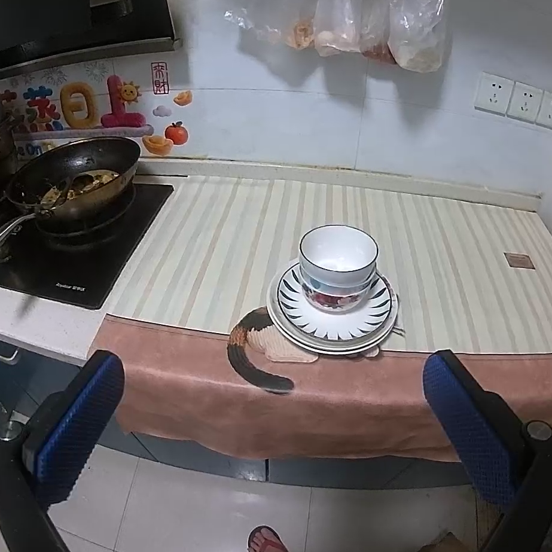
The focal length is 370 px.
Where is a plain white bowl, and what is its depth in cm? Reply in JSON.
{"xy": [337, 256], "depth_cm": 58.7}
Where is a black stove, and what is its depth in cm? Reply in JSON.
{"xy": [78, 267], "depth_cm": 68.9}
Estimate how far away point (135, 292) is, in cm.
64.7
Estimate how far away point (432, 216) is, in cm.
84.8
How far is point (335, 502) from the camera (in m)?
0.996
